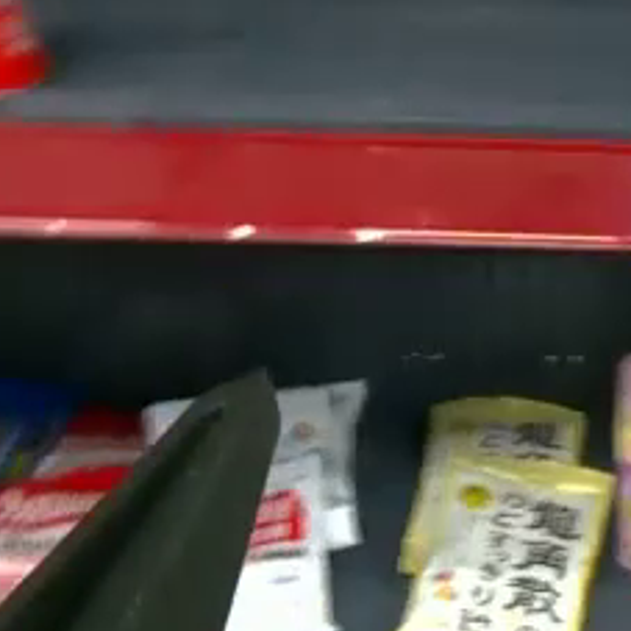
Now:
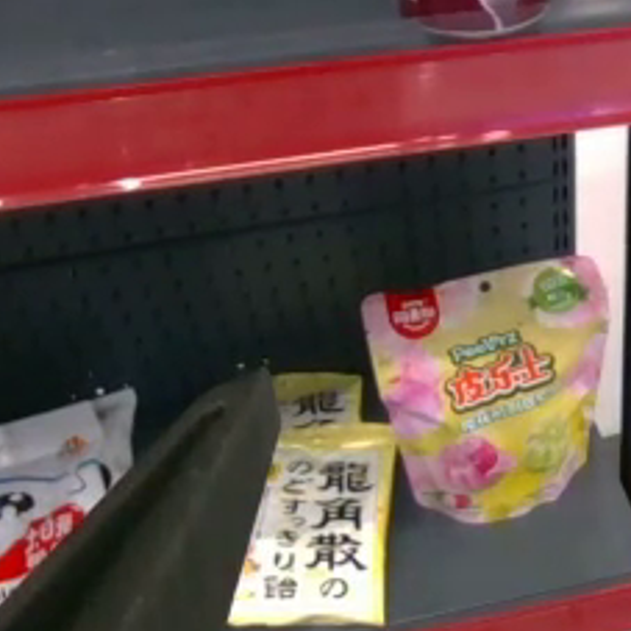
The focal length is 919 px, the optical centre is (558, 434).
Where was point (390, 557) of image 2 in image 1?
[587, 616]
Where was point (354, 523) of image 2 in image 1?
[557, 572]
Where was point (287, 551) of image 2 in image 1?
[487, 586]
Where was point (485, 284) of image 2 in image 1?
out of view
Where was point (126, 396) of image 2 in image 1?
[356, 387]
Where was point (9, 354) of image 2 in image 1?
[262, 331]
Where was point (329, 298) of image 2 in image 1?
[571, 335]
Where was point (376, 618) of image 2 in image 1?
out of view
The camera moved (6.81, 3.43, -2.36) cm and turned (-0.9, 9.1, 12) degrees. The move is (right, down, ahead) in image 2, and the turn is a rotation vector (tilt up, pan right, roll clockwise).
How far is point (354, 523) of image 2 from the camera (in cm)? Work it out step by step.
In image 1: (557, 572)
Lens distortion: small
With the camera's turn undone = (557, 572) rotated by (0.9, -9.1, -12) degrees = (439, 571)
Shift in x = 439 - 354 = 85 px
Pixels from centre = 439 - 558 = -119 px
Depth = (focal length * move right - pixels from centre * move ahead) / shift = (919 * 6.81 - (-119) * (-2.36)) / 85 = (6258.39 - 280.84) / 85 = 5977.55 / 85 = 70.3 cm
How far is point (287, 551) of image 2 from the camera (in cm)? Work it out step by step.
In image 1: (487, 586)
Lens distortion: small
With the camera's turn undone = (487, 586) rotated by (0.9, -9.1, -12) degrees = (371, 602)
Shift in x = 371 - 287 = 84 px
Pixels from centre = 371 - 558 = -187 px
Depth = (focal length * move right - pixels from centre * move ahead) / shift = (919 * 6.81 - (-187) * (-2.36)) / 84 = (6258.39 - 441.32) / 84 = 5817.07 / 84 = 69.3 cm
